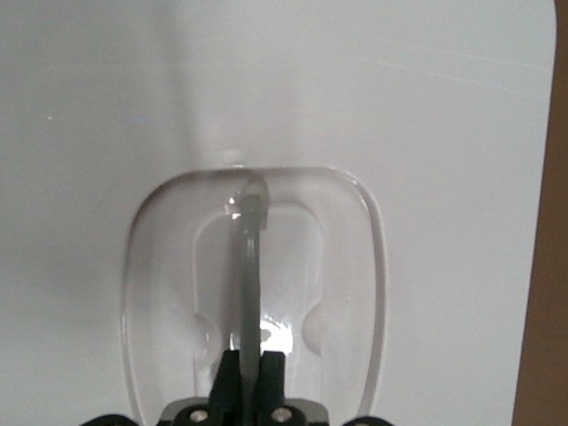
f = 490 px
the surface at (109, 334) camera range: 0.191 m.
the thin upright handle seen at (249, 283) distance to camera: 0.175 m.
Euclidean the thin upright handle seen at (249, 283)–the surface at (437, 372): 0.115 m.
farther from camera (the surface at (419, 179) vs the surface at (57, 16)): The surface at (419, 179).
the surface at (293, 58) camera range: 0.186 m.
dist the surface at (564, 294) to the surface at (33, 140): 0.403 m.
